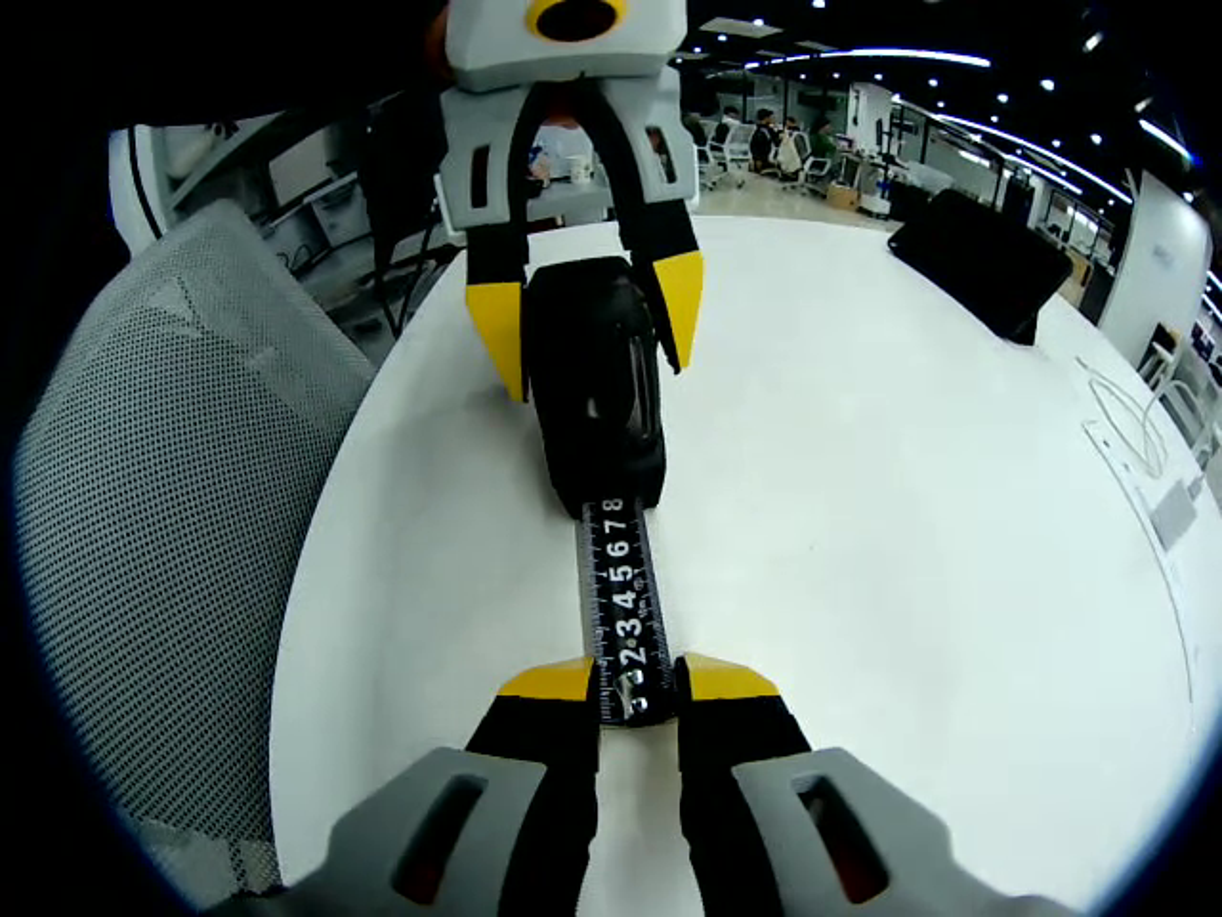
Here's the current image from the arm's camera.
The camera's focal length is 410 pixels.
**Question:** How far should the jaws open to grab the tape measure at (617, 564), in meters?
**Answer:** 0.023

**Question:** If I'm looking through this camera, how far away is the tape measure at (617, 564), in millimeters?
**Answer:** 139

